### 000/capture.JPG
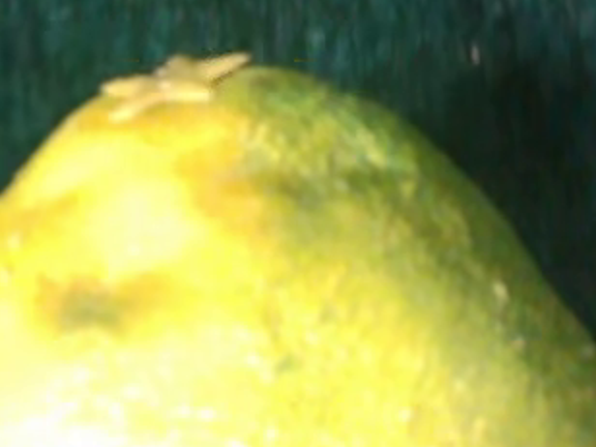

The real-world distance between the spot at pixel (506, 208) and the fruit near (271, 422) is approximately 12.0 cm.
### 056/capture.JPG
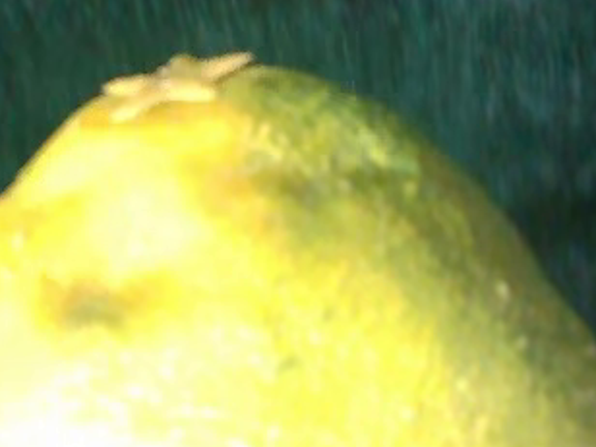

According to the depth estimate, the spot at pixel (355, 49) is 28.7 cm from the camera.
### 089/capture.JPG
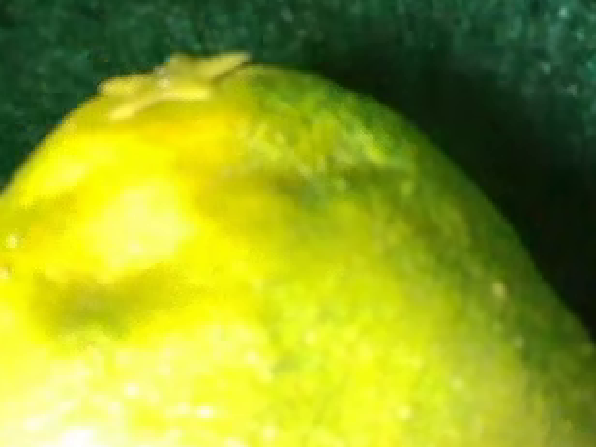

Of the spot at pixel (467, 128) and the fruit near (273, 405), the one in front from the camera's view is the fruit near (273, 405).
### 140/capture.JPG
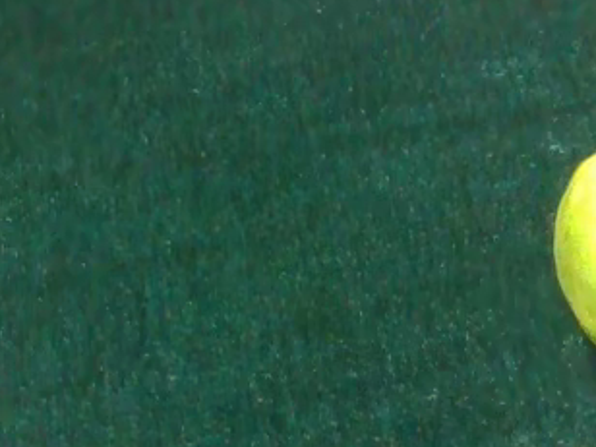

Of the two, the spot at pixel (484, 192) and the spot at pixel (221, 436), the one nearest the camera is the spot at pixel (221, 436).
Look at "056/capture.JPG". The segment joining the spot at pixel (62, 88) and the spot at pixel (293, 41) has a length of 5.8 cm.
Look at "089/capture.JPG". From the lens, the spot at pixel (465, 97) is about 12.3 cm away.
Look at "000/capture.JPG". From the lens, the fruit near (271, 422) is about 7.2 cm away.
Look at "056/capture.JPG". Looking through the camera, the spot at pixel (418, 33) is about 28.6 cm away.
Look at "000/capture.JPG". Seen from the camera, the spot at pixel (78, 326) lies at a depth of 7.6 cm.
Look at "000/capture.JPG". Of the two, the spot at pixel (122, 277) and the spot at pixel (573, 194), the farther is the spot at pixel (573, 194).
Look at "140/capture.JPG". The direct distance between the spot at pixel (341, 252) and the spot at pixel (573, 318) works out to 8.3 cm.
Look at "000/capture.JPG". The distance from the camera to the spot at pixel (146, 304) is 7.6 cm.
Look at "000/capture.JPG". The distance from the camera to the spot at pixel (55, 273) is 7.9 cm.
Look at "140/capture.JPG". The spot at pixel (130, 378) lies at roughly 39.2 cm from the camera.
